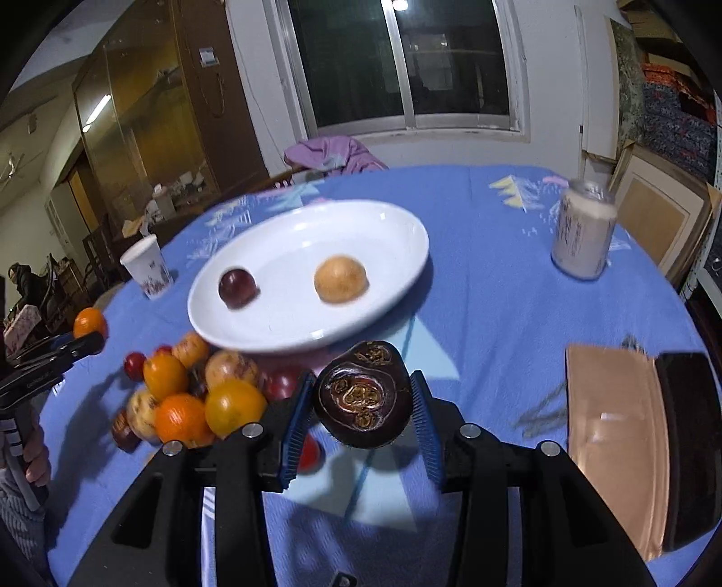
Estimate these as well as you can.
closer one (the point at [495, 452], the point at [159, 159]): The point at [495, 452].
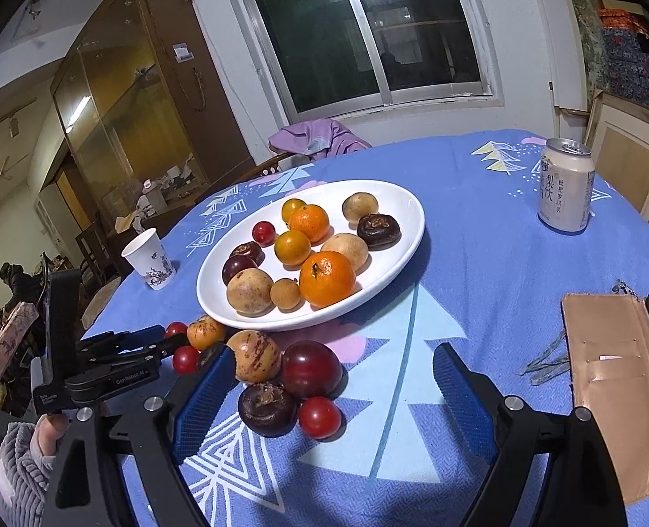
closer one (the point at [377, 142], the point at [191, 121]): The point at [191, 121].
